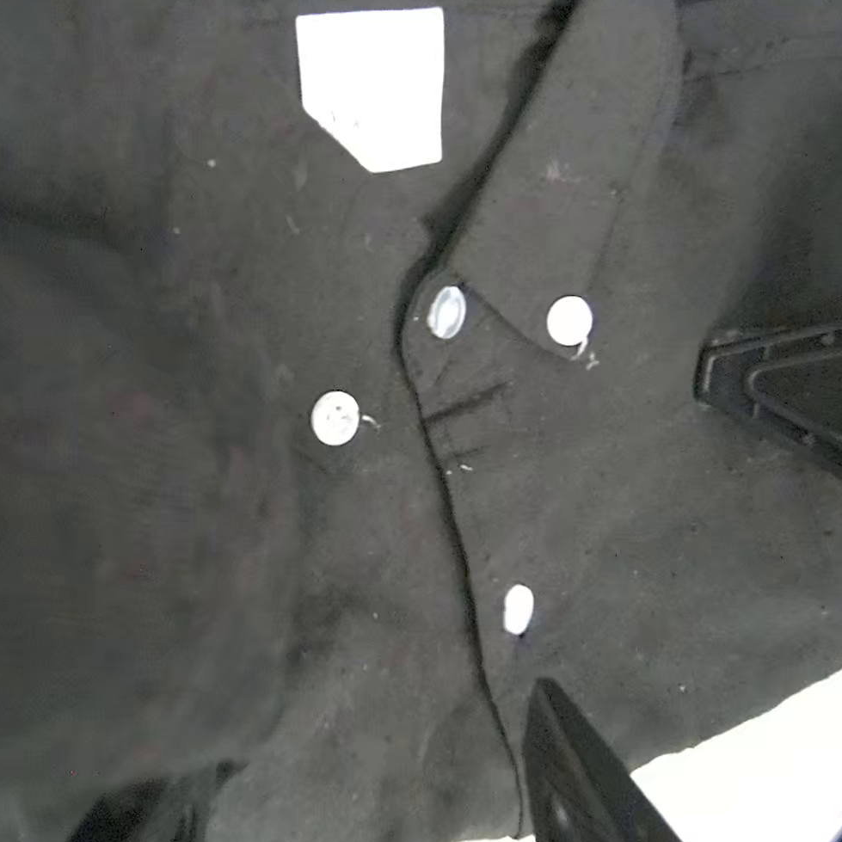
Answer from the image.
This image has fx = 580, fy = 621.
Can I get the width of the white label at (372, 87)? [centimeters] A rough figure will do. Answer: 3 cm
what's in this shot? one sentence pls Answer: A close-up of dark fabric with white buttons and a white patch with a cut corner, with black gripper parts at the edges.
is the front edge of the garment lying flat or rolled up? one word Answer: Flat
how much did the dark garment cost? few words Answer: Can't tell from the photo
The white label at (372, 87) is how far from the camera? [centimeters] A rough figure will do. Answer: 13 cm
